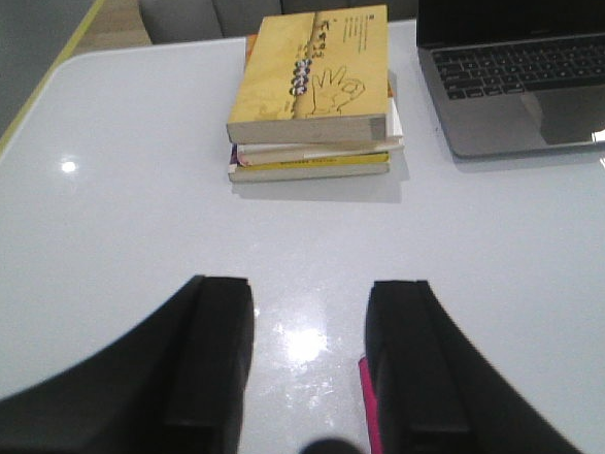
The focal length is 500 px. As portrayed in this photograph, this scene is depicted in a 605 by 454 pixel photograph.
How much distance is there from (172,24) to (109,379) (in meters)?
0.85

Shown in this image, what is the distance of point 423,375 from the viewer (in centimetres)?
8.4

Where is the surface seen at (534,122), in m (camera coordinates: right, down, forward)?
(0.227, -0.103, 0.489)

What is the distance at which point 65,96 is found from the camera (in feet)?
2.06

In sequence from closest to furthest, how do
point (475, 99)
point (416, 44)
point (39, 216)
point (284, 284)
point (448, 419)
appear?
1. point (448, 419)
2. point (284, 284)
3. point (39, 216)
4. point (475, 99)
5. point (416, 44)

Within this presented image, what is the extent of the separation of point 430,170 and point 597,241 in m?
0.15

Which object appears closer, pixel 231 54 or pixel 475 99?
pixel 475 99

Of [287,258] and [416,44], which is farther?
[416,44]

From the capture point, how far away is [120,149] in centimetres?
54.5

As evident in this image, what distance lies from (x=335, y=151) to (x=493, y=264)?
17.1 cm

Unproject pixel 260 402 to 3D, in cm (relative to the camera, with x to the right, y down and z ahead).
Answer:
(-2.8, 11.5, 34.3)

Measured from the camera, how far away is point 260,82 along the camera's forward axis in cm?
49.1

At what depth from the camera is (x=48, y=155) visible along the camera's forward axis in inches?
21.69

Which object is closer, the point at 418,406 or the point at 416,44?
the point at 418,406

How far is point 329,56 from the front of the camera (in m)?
0.51

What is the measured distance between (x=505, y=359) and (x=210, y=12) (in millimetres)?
776

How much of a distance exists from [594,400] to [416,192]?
0.21m

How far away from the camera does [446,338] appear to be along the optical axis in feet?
0.31

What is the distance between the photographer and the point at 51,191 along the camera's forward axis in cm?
51.0

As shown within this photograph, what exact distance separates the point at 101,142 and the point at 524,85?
46.1 centimetres

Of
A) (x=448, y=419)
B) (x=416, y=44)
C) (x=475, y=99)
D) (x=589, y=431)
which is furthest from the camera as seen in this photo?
(x=416, y=44)

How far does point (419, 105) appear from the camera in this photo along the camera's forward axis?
542mm

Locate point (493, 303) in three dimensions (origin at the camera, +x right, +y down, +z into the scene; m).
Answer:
(0.139, 0.056, 0.372)
